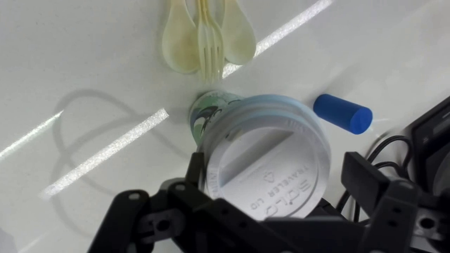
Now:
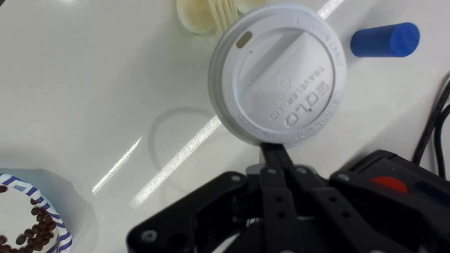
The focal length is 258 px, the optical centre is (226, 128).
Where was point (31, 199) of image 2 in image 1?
out of view
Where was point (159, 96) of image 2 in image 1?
[121, 126]
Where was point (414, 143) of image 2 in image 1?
[342, 192]
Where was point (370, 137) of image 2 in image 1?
hidden
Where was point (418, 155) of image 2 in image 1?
[341, 204]
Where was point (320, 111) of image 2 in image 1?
[300, 205]
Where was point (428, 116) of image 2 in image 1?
hidden
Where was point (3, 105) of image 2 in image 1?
out of view
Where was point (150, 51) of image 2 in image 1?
[121, 77]
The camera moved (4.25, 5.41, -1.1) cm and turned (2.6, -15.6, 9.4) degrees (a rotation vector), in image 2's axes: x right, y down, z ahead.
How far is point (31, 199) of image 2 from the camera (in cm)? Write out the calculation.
In image 1: out of view, so can't triangulate
Depth ~ 28.0 cm
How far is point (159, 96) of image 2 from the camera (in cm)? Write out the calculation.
In image 1: (121, 126)
Lens distortion: small
With the camera's turn undone = (121, 126) rotated by (-2.6, 15.6, -9.4) degrees = (198, 148)
Disparity in y = 148 - 96 = 52 px
Pixels from centre = 148 - 128 = 20 px
Depth = (focal length * move down - pixels from centre * move ahead) / disparity = (258 * 5.41 - 20 * (-1.1)) / 52 = (1395.78 - (-22)) / 52 = 1417.78 / 52 = 27.3 cm
